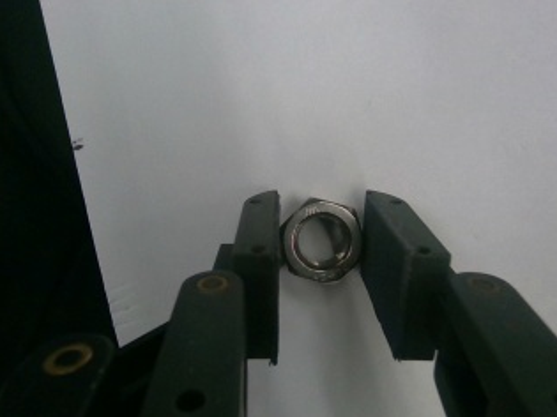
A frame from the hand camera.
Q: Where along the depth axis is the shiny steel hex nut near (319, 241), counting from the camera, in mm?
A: about 97 millimetres
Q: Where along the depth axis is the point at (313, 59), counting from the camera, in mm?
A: about 113 millimetres
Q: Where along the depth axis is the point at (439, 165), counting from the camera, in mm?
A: about 110 millimetres
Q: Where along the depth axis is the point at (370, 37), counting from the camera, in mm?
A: about 112 millimetres
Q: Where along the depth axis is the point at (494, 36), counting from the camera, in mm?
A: about 110 millimetres
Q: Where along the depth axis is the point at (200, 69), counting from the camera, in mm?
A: about 115 millimetres
